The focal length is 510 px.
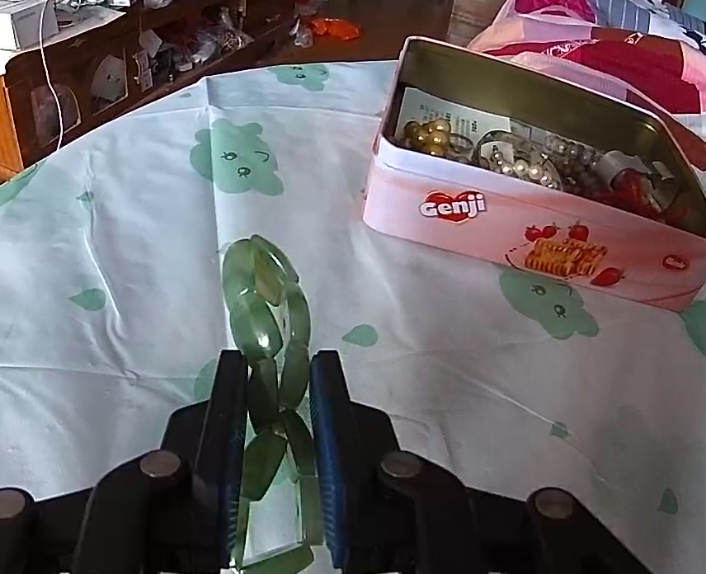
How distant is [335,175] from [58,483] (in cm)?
20.0

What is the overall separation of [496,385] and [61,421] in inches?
6.13

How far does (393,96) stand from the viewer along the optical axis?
0.249m

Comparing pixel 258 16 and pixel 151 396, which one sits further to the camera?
pixel 258 16

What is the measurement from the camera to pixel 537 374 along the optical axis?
0.197 metres

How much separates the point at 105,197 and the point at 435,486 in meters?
0.200

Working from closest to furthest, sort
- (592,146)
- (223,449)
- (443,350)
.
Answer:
1. (223,449)
2. (443,350)
3. (592,146)

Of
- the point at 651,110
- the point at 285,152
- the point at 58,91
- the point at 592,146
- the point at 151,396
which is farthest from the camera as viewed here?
the point at 58,91

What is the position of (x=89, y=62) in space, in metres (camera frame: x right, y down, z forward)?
(-0.602, -0.518, 0.979)

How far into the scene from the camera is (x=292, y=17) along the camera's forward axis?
1884 millimetres

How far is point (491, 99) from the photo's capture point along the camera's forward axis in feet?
1.094

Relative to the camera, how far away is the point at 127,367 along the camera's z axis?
0.161 m

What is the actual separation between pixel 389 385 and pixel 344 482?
0.107 meters

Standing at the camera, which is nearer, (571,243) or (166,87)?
(571,243)

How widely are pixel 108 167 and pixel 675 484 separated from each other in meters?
0.299

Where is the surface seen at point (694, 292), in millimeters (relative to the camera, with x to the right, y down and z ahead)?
(186, 8, 229)

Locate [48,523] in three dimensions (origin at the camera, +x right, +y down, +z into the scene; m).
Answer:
(-0.045, 0.038, 0.062)

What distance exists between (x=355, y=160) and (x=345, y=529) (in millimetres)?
235

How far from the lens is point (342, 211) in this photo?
9.70 inches

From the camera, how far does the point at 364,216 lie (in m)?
0.242

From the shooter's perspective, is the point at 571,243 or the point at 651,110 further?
the point at 651,110

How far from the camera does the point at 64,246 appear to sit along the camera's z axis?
18.7 centimetres

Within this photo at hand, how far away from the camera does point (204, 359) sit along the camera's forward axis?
6.81 inches
